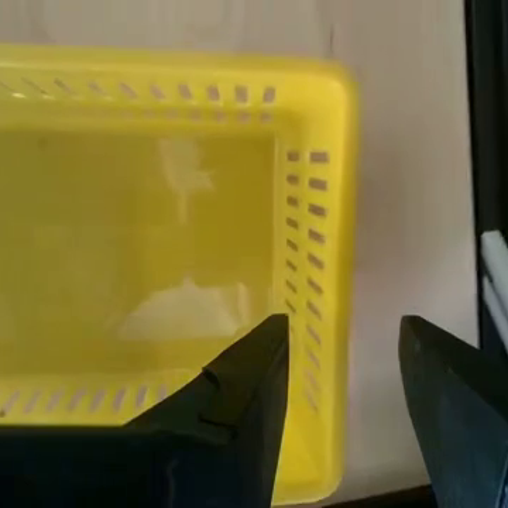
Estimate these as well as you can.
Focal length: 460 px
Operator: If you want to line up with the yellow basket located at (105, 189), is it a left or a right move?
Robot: left
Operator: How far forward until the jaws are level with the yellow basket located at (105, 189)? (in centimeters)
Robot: 6.0 cm
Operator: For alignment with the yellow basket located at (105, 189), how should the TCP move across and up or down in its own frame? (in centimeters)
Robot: left by 8.2 cm, up by 2.4 cm
